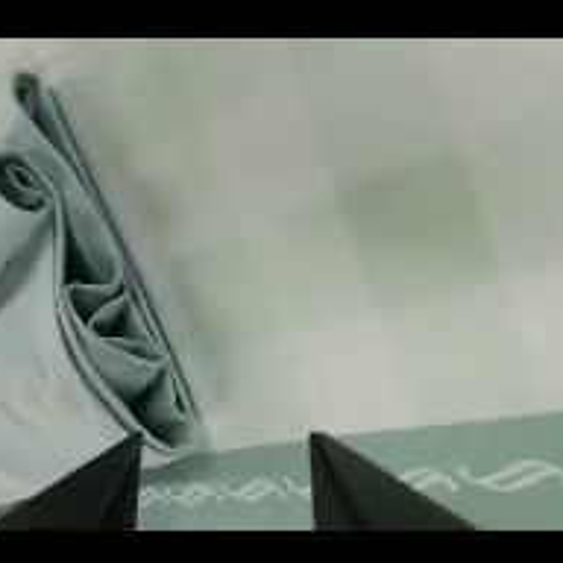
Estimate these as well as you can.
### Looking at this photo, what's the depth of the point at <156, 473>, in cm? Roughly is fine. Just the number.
30

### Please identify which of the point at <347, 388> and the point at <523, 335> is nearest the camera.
point at <523, 335>

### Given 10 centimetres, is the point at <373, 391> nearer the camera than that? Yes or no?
No

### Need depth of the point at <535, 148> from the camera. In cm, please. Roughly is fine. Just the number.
18

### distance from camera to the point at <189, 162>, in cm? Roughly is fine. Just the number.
24

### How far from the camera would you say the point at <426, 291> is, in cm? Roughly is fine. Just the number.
21

